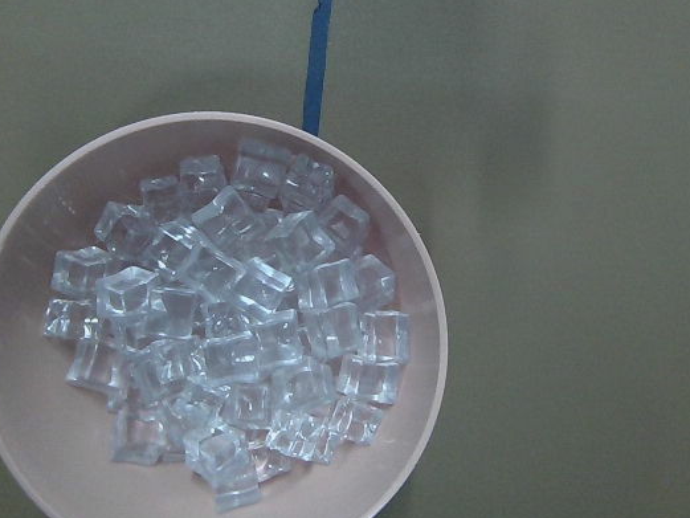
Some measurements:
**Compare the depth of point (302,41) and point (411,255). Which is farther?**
Looks like point (302,41).

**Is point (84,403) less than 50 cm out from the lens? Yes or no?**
Yes.

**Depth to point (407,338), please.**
30.9 cm, roughly.

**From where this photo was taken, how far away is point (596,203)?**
Maybe 35.5 cm.

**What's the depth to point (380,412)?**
Looks like 31.6 cm.

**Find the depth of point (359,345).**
Estimated at 31.2 cm.

